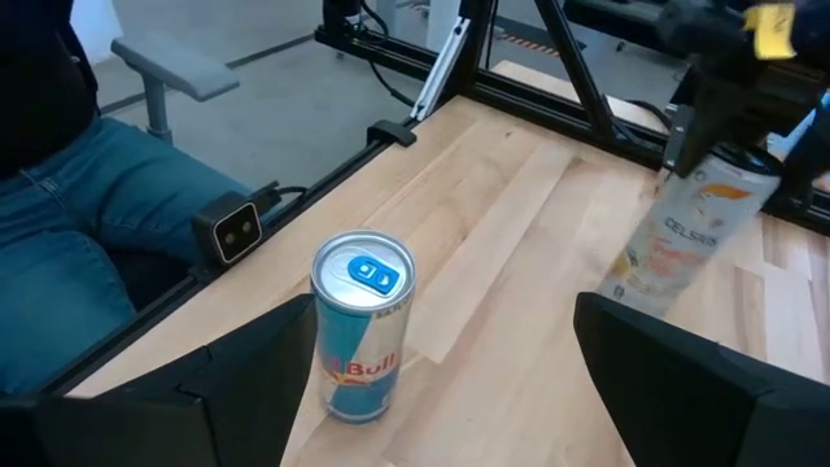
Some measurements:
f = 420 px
jaw tip to the blue-and-silver can @ (359, 323) distance - 0.10 meters
